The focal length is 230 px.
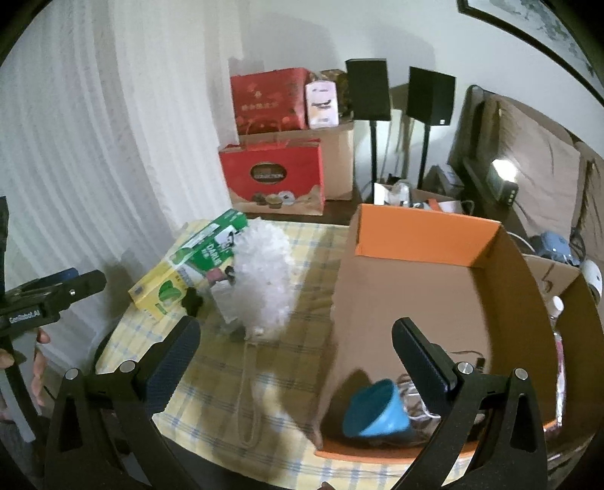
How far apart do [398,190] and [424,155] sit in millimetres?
326

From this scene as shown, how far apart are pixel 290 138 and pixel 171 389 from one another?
2.363 ft

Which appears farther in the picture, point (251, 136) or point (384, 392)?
point (251, 136)

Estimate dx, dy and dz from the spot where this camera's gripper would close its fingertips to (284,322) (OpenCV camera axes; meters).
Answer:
(-0.016, 0.057, 0.164)

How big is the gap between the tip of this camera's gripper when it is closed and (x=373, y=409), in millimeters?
125

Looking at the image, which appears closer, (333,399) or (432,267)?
(333,399)

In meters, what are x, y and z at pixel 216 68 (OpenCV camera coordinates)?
(-0.239, -0.549, 0.511)

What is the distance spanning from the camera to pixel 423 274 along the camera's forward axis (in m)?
0.316

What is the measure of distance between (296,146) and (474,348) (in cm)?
62.8

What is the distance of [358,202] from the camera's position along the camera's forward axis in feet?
2.601

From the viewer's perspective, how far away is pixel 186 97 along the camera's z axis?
412mm

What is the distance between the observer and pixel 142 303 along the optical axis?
27.2 centimetres

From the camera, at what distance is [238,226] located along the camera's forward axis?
0.383m

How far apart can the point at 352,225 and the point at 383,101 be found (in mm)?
590

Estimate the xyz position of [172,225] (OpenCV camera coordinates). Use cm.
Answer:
(-28.1, -5.7, 47.6)

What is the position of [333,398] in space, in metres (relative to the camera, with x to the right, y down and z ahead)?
(0.040, 0.159, 0.210)

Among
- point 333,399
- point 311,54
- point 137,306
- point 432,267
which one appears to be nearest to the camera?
point 333,399

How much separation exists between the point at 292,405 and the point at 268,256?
182 millimetres

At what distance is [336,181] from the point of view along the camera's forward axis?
0.754 metres

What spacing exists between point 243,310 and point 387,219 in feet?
0.736

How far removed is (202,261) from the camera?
344 millimetres

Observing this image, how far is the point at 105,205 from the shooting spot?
0.386 meters

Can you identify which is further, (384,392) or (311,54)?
(311,54)

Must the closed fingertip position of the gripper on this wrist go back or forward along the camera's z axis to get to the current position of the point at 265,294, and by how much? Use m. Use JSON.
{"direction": "forward", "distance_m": 0.119}

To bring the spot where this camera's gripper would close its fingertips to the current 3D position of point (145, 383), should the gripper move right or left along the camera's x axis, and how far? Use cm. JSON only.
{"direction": "left", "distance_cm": 5.0}

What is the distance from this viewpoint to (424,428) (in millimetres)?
157

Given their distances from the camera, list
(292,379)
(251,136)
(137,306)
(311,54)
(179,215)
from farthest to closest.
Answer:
(311,54), (251,136), (179,215), (137,306), (292,379)
